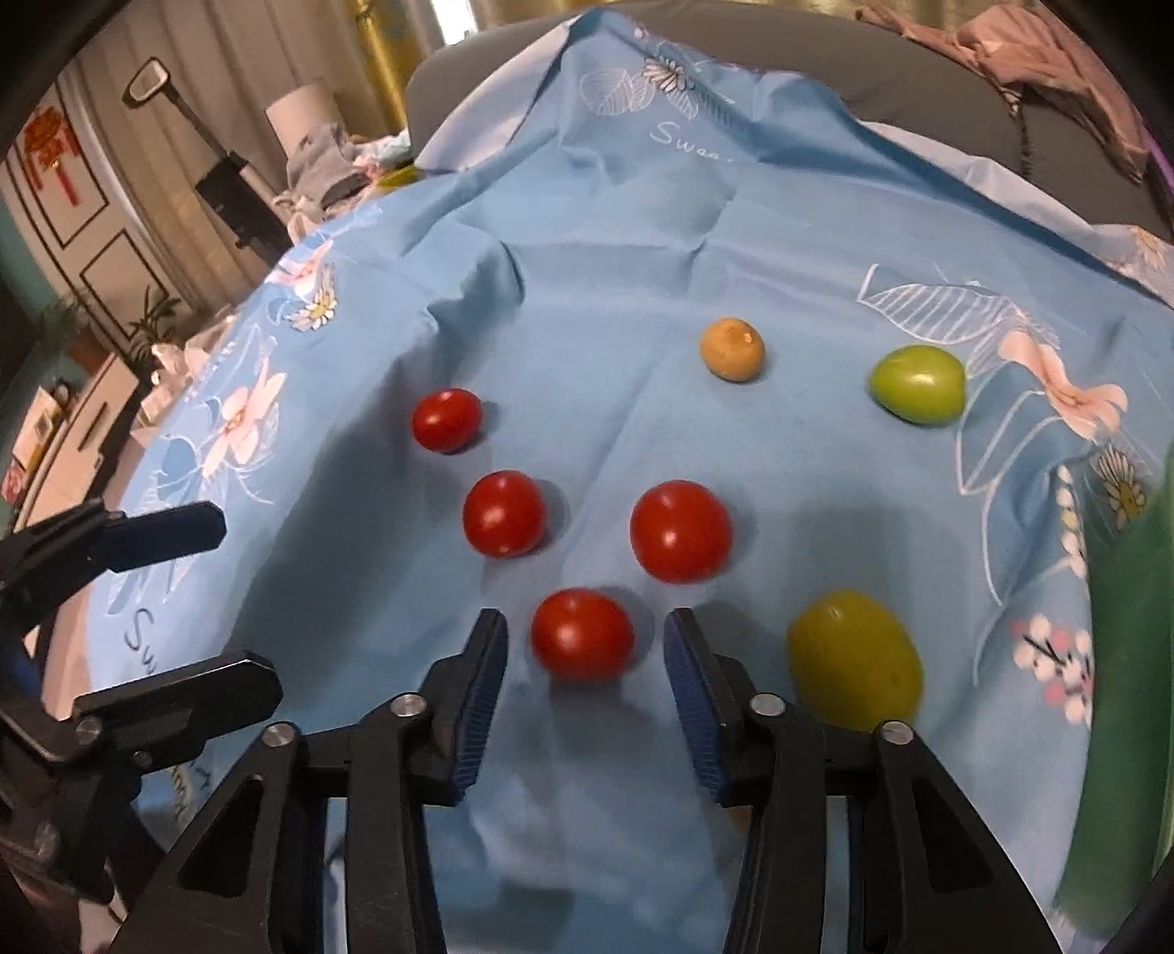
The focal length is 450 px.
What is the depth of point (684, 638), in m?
0.10
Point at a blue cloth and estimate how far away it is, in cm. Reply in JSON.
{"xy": [588, 243], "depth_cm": 20.8}
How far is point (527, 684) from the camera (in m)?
0.13
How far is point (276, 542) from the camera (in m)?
0.14
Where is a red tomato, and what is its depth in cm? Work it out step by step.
Location: (681, 530)
Edges: (629, 532), (733, 532)
Apparent size = 733 - 629 = 104 px
True size ≈ 3.1 cm
Depth = focal length · true size / apparent size = 450 · 3.1 / 104 = 13.4 cm
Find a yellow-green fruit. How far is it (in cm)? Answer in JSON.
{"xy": [855, 661], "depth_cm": 9.1}
